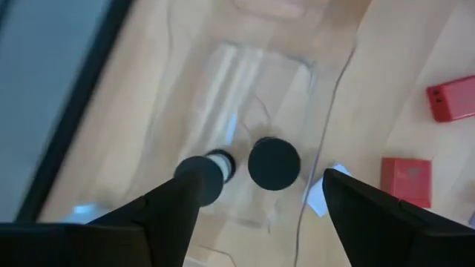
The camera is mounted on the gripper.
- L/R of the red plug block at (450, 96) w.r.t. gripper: right
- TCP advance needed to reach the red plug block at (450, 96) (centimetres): 17.2
